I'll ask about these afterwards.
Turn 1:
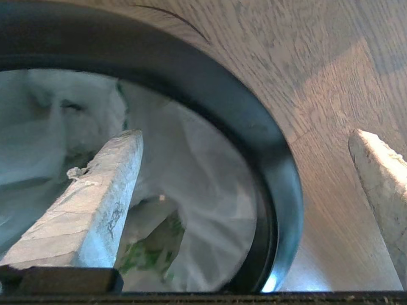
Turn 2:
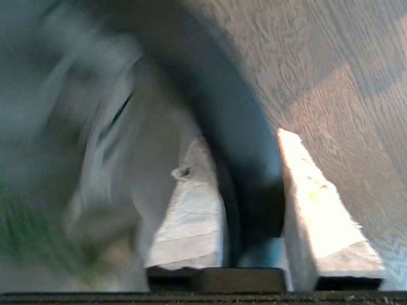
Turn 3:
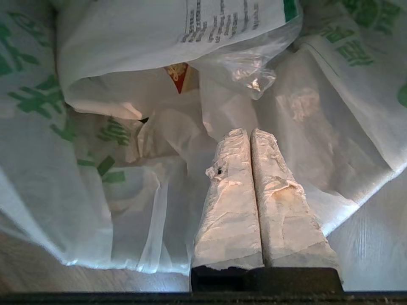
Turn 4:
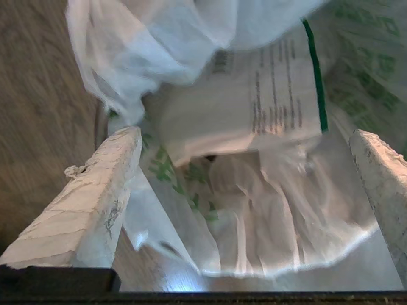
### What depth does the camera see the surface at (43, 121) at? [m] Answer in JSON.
{"estimate_m": 0.434}

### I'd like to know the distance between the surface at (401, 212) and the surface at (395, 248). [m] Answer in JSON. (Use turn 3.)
{"estimate_m": 0.137}

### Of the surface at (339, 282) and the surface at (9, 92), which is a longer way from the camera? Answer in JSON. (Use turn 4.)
{"estimate": "surface at (339, 282)"}

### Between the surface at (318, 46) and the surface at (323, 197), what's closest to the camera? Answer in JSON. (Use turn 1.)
{"estimate": "surface at (318, 46)"}

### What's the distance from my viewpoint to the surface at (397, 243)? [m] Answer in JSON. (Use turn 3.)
{"estimate_m": 0.694}

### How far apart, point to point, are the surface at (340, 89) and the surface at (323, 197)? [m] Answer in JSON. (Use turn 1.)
{"estimate_m": 0.221}

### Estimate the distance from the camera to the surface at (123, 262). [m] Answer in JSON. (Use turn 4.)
{"estimate_m": 0.615}

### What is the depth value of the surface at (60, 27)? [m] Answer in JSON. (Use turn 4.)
{"estimate_m": 0.380}

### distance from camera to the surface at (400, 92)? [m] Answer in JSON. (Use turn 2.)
{"estimate_m": 0.465}

